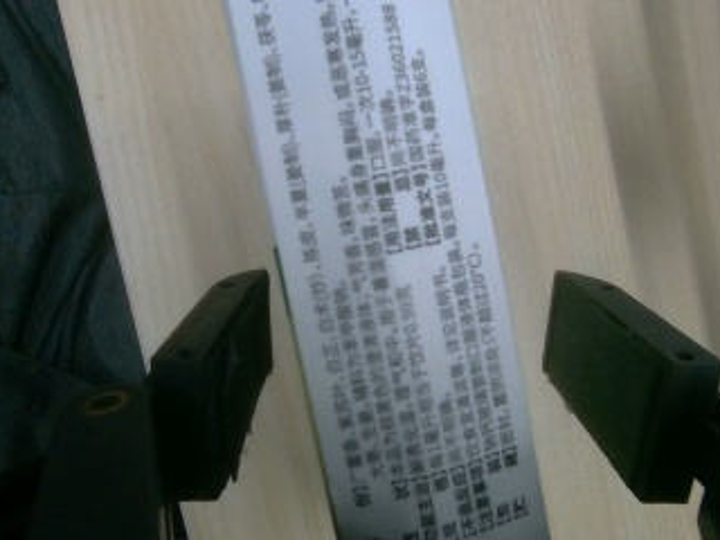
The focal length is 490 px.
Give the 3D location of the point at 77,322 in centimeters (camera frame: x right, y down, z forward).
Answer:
(-14.2, 2.7, 24.6)

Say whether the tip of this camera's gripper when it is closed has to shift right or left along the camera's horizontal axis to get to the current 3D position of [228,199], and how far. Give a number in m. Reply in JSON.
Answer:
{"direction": "left", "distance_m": 0.049}

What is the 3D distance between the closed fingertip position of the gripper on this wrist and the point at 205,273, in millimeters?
66

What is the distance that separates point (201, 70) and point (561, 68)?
11.3 centimetres

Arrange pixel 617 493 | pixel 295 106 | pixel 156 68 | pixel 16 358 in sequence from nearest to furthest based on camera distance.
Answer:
1. pixel 295 106
2. pixel 156 68
3. pixel 617 493
4. pixel 16 358

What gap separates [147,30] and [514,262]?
0.433 feet

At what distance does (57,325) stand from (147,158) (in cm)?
14.5

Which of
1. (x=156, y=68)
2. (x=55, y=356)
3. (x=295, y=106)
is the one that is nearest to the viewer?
(x=295, y=106)

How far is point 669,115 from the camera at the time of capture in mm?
162

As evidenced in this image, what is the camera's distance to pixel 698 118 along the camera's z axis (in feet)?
0.535

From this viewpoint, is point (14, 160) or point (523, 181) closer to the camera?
point (523, 181)

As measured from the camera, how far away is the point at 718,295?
16.8 cm

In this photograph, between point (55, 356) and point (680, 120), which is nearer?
point (680, 120)

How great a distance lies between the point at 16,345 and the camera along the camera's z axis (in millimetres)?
230

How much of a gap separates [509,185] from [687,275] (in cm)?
7.1

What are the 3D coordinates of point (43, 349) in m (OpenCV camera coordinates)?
(-0.155, 0.039, 0.239)

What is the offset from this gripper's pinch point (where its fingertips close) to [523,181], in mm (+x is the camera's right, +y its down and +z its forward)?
(43, -35, 45)

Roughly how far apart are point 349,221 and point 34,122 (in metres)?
0.238

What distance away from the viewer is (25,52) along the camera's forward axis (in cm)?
23.1

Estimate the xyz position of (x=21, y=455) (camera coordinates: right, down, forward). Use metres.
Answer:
(-0.152, 0.083, 0.218)

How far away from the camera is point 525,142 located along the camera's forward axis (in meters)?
0.157

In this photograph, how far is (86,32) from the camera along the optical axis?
0.140m

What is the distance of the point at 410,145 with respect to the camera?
60 mm

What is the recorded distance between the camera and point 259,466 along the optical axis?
0.152 meters

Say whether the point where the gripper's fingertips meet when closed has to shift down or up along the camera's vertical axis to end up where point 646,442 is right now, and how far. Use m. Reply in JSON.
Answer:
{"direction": "down", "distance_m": 0.018}

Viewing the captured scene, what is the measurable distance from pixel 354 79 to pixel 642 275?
144mm
